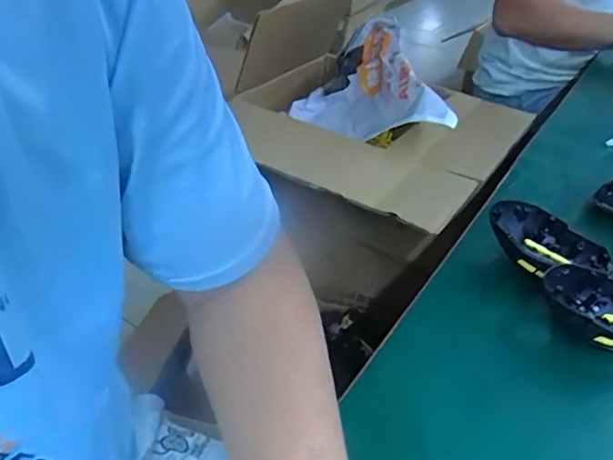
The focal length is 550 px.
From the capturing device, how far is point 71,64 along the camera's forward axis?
23.8 cm

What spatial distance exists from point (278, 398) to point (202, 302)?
0.098m

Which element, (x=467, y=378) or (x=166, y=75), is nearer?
(x=166, y=75)

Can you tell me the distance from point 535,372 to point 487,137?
76.9 cm

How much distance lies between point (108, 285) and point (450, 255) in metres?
0.344

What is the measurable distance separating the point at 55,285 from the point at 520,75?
1.219 m

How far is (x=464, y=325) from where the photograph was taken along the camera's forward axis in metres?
0.488

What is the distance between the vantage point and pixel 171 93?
0.921 ft

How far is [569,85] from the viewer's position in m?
1.149

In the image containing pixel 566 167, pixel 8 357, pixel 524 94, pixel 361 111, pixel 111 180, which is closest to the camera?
pixel 8 357

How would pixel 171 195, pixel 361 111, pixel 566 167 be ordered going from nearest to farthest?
pixel 171 195 < pixel 566 167 < pixel 361 111

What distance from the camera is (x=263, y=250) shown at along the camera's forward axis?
361 millimetres

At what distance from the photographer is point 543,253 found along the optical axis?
0.480 m

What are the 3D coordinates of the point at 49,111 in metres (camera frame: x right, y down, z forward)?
(-0.111, -0.051, 0.236)

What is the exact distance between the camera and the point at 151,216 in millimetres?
304

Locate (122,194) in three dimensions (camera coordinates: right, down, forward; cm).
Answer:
(-9.5, -1.8, 28.2)

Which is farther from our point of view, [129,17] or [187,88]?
[187,88]

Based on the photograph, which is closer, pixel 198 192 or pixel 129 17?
pixel 129 17

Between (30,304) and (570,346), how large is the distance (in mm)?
396

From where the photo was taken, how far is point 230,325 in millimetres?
354

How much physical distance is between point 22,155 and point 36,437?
0.142 m

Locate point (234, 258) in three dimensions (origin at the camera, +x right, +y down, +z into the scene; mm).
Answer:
(-46, 18, 350)

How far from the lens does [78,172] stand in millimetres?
256
